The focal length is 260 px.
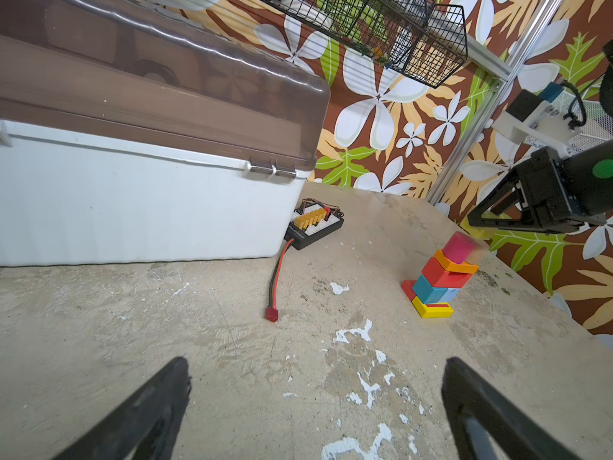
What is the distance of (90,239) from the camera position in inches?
9.70

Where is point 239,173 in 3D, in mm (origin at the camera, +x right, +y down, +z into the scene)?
(-66, -53, 258)

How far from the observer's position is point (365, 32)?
0.52 metres

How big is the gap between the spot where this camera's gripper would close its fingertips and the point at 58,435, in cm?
19.1

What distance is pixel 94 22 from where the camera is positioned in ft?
0.56

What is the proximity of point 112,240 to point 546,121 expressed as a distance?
18.06 inches

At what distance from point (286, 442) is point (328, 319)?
0.13 meters

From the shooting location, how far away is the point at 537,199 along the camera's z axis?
237mm

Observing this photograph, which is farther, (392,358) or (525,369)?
(525,369)

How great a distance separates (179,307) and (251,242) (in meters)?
0.10

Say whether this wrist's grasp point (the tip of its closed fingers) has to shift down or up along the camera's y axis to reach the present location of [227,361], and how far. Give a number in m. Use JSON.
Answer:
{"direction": "down", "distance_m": 0.062}

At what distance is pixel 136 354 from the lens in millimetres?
220

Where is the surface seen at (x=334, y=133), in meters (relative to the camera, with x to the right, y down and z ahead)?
(0.070, -0.225, 0.634)

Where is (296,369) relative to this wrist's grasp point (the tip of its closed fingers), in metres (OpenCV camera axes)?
(-0.012, 0.077, 0.158)

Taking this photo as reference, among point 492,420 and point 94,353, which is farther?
point 94,353

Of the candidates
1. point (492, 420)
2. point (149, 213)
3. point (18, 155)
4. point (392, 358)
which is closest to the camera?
point (492, 420)

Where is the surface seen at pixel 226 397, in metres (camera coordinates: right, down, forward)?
(-0.065, 0.128, 0.215)

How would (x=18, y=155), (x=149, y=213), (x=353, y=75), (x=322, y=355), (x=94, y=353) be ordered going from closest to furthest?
(x=18, y=155) < (x=94, y=353) < (x=149, y=213) < (x=322, y=355) < (x=353, y=75)

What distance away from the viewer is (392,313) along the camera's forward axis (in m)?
0.36

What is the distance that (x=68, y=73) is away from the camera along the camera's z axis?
17.9 cm

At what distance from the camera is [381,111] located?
64.8 cm

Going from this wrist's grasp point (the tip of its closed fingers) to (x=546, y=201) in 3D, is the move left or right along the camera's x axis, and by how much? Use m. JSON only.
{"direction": "right", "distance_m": 0.220}

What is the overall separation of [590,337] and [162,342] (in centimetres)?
74.6

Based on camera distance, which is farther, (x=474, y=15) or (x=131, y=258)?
(x=474, y=15)

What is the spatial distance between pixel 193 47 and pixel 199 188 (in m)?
0.11

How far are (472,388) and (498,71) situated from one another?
877 millimetres

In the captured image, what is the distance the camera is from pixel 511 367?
0.35 metres
